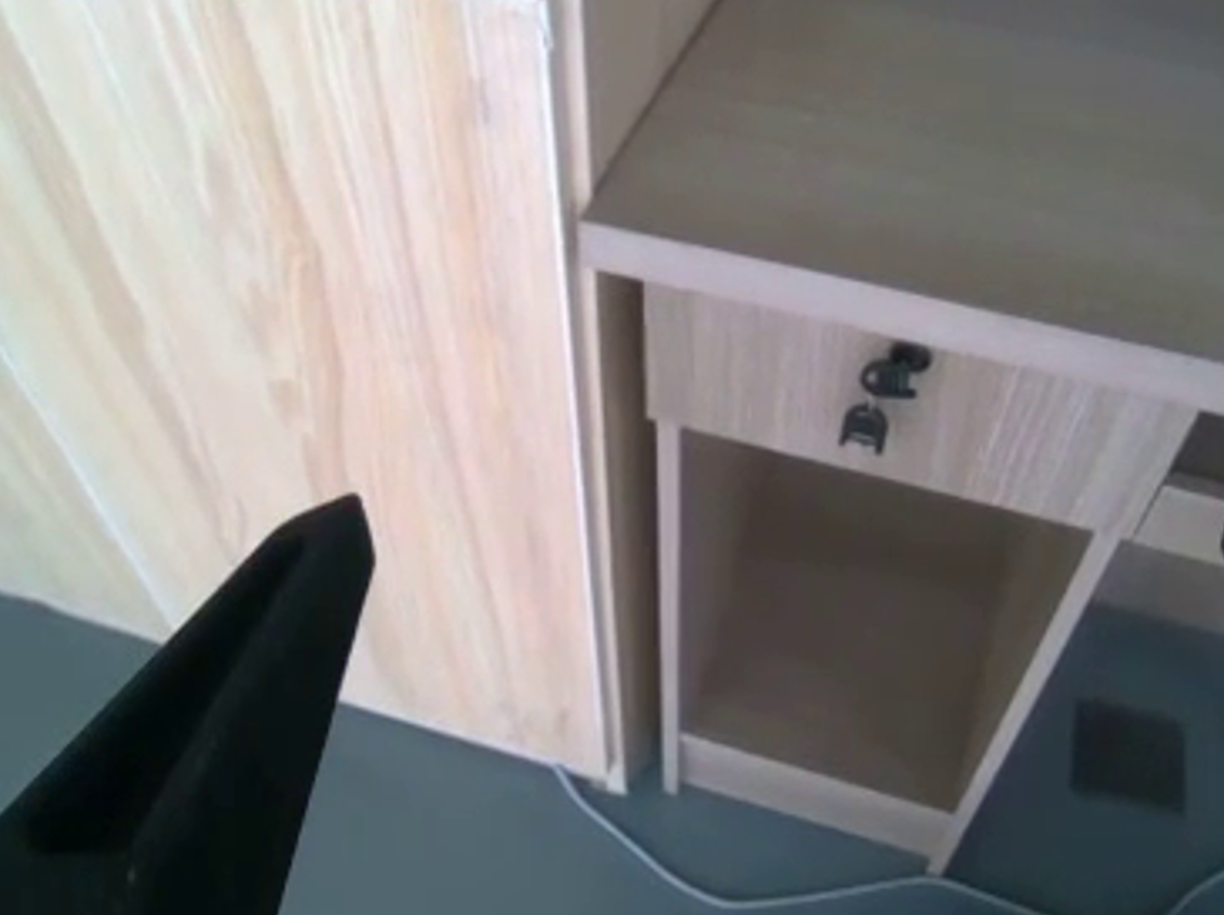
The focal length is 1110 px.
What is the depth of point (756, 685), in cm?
107.6
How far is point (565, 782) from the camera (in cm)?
115.6
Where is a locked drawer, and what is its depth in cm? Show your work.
Location: (1044, 447)
Edges: (648, 348), (1166, 475)
Size in pixels = sqrt((1166 - 648)^2 + (475 - 348)^2) = 533 px
True size: about 29.6 cm
Depth = focal length * true size / size in pixels = 1110 * 29.6 / 533 = 61.6 cm
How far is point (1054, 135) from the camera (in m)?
0.631
